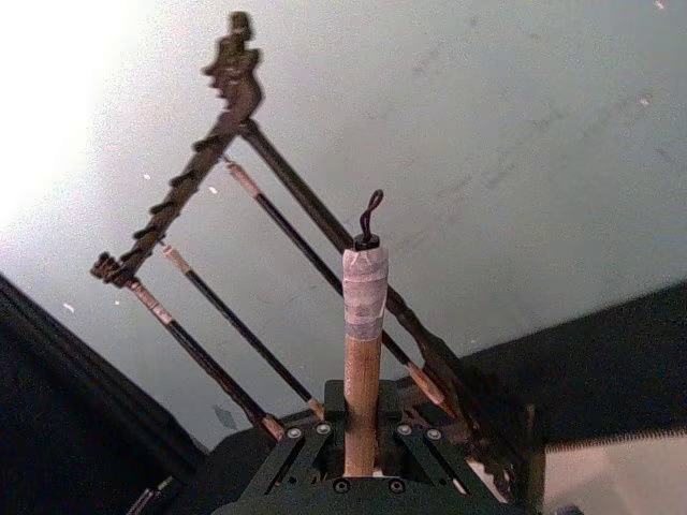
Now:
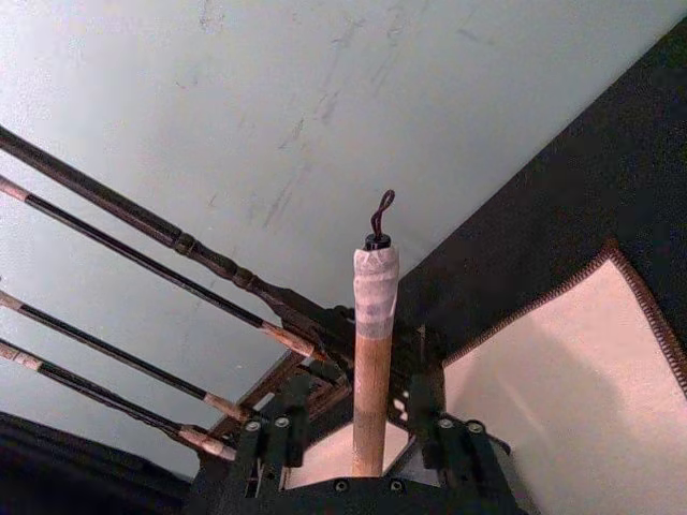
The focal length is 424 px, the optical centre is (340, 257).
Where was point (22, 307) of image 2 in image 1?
[189, 271]
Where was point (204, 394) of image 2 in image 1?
[309, 397]
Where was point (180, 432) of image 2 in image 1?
[264, 420]
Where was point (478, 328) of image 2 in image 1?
[592, 429]
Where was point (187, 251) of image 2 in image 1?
hidden
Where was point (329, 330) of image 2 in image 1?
[466, 389]
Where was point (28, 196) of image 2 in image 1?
[259, 194]
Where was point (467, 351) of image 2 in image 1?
[578, 447]
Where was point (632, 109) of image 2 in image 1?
out of view
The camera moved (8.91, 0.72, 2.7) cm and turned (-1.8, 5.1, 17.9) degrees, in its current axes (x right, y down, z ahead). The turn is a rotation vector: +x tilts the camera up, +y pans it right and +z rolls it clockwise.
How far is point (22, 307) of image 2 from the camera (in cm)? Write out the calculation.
Same point in image 1: (189, 271)
Lens distortion: small
With the camera's turn undone = (189, 271) rotated by (1.8, -5.1, -17.9) degrees = (156, 311)
Parallax in x = 156 - 22 = 134 px
Pixels from centre = 156 - 340 = -184 px
Depth = (focal length * move right - pixels from centre * move ahead) / parallax = (424 * 8.91 - (-184) * 2.7) / 134 = (3777.84 - (-496.8)) / 134 = 4274.64 / 134 = 31.9 cm
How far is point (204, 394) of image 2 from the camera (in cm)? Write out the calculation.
Same point in image 1: (309, 397)
Lens distortion: small
With the camera's turn undone = (309, 397) rotated by (1.8, -5.1, -17.9) degrees = (314, 392)
Parallax in x = 314 - 204 = 110 px
Pixels from centre = 314 - 340 = -26 px
Depth = (focal length * move right - pixels from centre * move ahead) / parallax = (424 * 8.91 - (-26) * 2.7) / 110 = (3777.84 - (-70.2)) / 110 = 3848.04 / 110 = 35.0 cm
